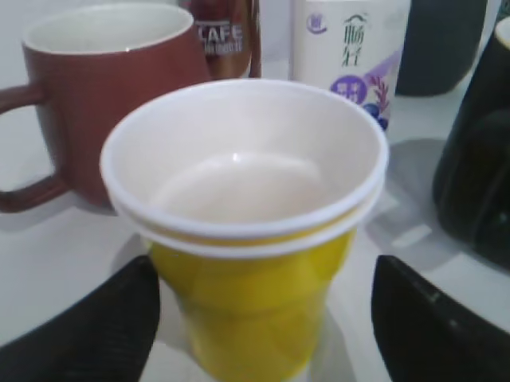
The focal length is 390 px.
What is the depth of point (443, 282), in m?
0.163
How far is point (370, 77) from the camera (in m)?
0.198
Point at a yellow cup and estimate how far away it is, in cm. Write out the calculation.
Position in the image: (250, 280)
Endpoints: (159, 272), (387, 148)
Apparent size = √((387 − 159)² + (272 − 148)²) = 260 px
Physical size ≈ 6.5 cm
Distance = focal length × physical size ÷ apparent size = 390 × 6.5 ÷ 260 = 9.8 cm
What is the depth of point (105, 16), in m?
0.213
